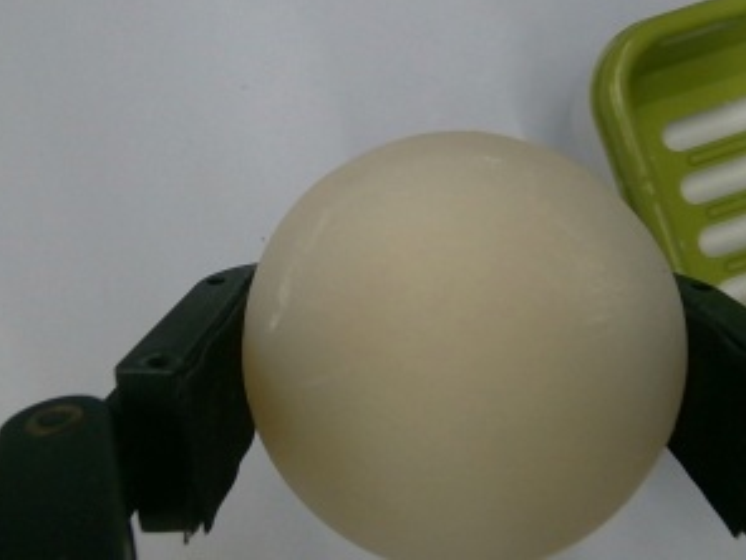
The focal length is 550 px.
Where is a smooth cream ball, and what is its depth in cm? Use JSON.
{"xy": [464, 326], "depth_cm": 7.1}
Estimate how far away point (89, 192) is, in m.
0.18
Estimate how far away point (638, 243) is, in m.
0.08
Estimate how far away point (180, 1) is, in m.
0.19
